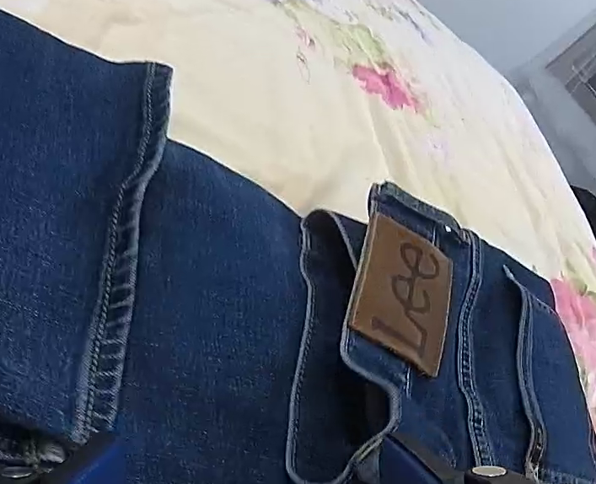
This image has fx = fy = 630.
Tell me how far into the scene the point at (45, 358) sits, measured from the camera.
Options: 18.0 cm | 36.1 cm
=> 18.0 cm
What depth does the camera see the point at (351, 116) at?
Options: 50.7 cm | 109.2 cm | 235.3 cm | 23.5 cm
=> 50.7 cm
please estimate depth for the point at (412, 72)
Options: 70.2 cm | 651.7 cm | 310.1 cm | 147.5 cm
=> 70.2 cm
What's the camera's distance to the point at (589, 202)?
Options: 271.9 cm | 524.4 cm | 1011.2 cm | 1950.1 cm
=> 271.9 cm
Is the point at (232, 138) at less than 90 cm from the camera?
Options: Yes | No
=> Yes
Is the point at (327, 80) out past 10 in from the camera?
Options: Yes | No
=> Yes
